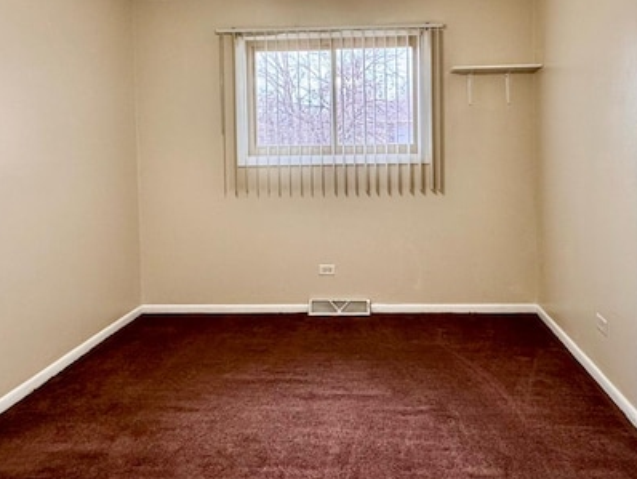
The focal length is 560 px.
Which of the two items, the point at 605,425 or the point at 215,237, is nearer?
the point at 605,425

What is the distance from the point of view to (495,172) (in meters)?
4.13

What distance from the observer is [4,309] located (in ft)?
9.67

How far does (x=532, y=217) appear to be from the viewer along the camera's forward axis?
4145mm

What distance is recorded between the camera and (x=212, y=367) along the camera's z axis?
3.43 meters

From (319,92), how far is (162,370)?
220cm

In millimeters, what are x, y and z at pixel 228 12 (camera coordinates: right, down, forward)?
(-687, -1741, 4225)

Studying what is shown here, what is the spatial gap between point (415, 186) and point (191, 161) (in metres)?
1.74

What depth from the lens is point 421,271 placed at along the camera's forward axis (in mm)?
4297

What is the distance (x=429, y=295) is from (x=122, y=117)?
8.72 ft

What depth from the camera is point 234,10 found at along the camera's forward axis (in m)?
4.21

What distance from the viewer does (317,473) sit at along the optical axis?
2.28m

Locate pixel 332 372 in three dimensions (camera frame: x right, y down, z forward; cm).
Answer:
(8, 76, 330)

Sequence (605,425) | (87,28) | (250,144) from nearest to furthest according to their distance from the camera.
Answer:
(605,425)
(87,28)
(250,144)

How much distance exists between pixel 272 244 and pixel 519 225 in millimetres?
1892

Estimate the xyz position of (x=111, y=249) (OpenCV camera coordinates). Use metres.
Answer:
(-1.45, 0.06, 4.05)

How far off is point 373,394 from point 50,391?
1737 millimetres

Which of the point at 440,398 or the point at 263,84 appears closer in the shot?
the point at 440,398

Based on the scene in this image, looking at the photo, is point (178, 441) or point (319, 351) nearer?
point (178, 441)

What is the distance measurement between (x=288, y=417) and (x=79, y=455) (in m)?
0.91

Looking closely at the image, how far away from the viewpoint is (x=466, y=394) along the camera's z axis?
2.93m

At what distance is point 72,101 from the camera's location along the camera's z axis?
11.5 ft

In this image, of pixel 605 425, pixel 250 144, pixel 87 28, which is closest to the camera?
pixel 605 425
